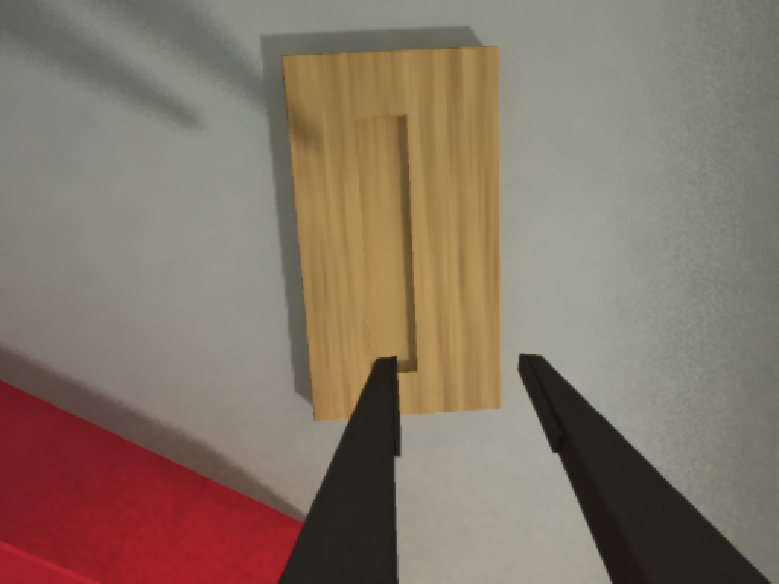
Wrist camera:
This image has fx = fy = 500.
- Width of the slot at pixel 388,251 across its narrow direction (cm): 1.8 centimeters
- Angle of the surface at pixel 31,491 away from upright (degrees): 0°
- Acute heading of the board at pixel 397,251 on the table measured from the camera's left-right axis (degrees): 87°
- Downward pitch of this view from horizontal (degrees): 78°
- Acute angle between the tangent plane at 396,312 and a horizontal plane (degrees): 0°
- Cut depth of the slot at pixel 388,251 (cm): 0.4 centimeters
